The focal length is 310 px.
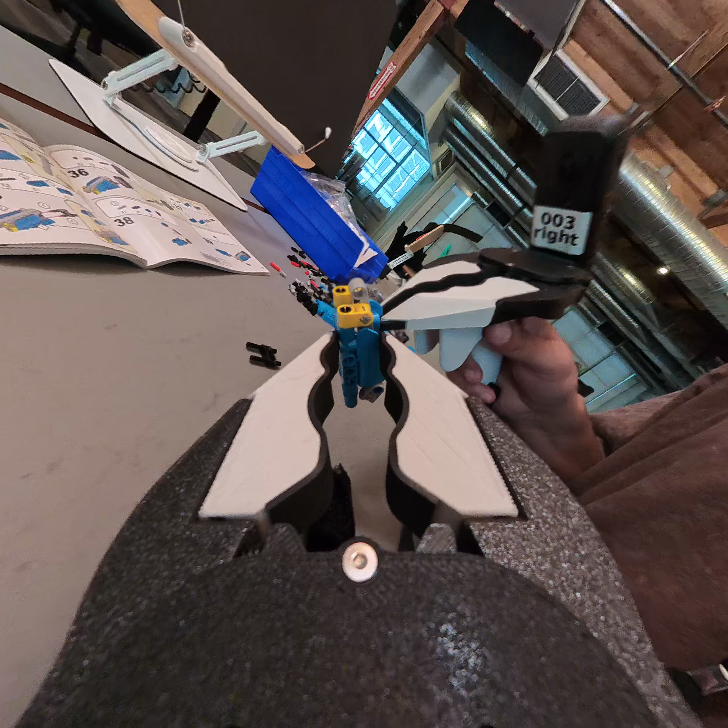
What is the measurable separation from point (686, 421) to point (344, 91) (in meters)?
0.642

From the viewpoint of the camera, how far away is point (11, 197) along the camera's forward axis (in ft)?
0.580

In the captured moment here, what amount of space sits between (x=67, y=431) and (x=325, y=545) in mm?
143

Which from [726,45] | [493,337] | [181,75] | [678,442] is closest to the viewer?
[493,337]

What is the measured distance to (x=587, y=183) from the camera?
18.6 cm

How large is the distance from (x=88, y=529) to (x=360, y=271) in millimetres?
616

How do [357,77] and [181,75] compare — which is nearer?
[357,77]

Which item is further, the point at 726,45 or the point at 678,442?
the point at 726,45

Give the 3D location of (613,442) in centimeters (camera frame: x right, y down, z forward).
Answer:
(27.5, 8.6, 33.6)

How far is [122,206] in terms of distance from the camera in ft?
0.830

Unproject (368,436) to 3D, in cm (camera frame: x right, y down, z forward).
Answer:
(0.5, 7.5, 31.7)

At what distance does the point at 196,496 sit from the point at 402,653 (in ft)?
0.160

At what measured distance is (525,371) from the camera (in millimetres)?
231

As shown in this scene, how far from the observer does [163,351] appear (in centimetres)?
19.9

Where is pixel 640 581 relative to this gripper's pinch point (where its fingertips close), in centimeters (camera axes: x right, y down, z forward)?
(18.2, 15.7, 4.8)

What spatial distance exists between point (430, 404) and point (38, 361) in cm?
17.9

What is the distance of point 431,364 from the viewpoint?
2.719 ft

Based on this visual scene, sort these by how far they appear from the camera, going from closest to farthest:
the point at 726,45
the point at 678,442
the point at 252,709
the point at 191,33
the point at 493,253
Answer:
the point at 252,709, the point at 493,253, the point at 678,442, the point at 191,33, the point at 726,45

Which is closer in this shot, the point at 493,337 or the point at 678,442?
the point at 493,337

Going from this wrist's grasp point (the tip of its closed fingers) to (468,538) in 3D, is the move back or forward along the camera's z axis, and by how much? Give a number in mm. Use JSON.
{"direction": "back", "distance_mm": 91}

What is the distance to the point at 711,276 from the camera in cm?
285.0

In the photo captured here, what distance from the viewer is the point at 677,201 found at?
2.792 metres

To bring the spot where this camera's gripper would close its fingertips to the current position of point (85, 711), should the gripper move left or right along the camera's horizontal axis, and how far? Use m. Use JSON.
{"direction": "left", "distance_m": 0.034}

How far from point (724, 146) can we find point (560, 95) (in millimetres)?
1504

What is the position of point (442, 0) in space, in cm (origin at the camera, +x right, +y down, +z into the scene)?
(85.6, -395.8, 332.3)

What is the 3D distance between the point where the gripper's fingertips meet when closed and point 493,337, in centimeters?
9.5

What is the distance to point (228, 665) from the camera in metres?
0.041
